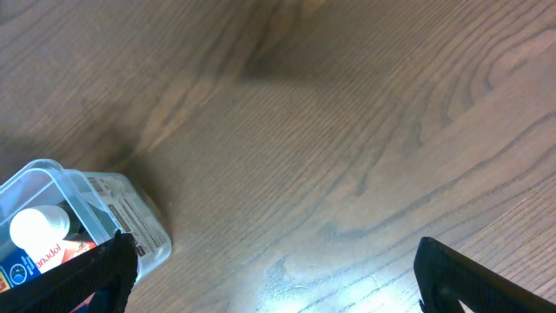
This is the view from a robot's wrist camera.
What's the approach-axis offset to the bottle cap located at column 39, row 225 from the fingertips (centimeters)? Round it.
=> about 9 centimeters
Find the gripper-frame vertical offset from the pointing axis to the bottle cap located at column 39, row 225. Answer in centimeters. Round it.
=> down 6 centimeters
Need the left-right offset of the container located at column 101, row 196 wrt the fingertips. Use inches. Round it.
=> left 6 inches
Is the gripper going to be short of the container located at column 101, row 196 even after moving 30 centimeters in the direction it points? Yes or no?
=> no
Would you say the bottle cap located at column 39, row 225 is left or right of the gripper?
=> left
